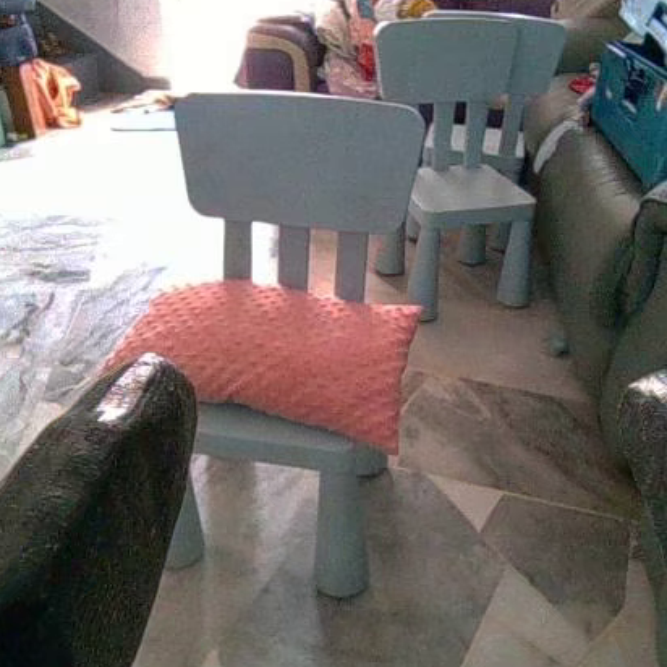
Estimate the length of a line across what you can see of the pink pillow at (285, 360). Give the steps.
Physical size: about 40.1 cm
Edge pixels: (127, 335), (398, 378)
Apparent size = sqrt((398 - 127)^2 + (378 - 335)^2) = 274 px
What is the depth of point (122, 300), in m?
1.704
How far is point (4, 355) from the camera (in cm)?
149.7
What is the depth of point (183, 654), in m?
0.917
